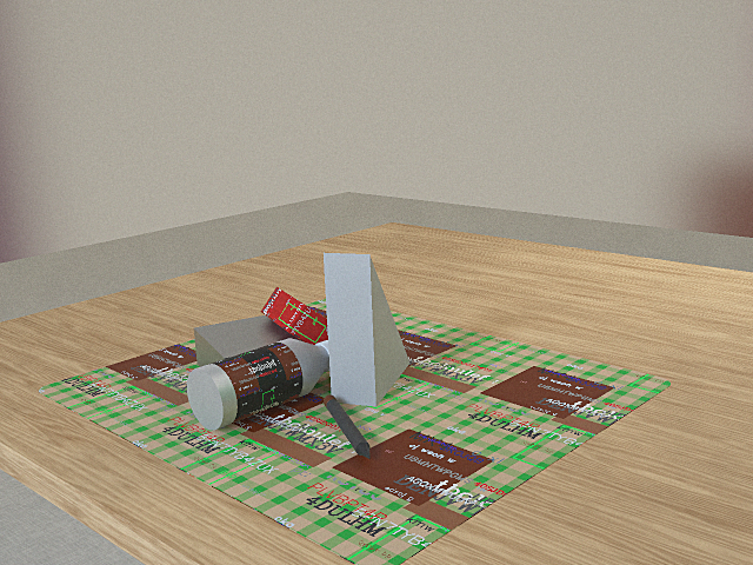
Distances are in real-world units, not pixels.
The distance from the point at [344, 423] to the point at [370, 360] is 7.3 cm.
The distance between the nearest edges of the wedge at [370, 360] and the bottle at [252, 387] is 0.5 cm.
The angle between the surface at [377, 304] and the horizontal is 90°.
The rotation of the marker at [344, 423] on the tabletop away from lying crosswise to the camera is 72°.
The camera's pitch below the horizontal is 15°.
